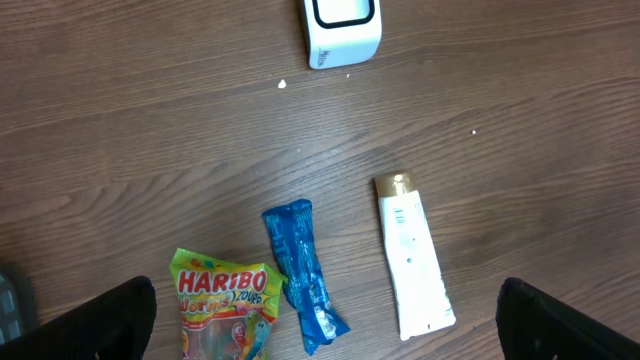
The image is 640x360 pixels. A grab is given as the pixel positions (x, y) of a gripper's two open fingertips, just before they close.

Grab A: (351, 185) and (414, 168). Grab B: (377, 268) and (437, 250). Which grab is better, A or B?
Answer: B

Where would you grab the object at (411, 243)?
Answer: [[376, 258], [434, 240]]

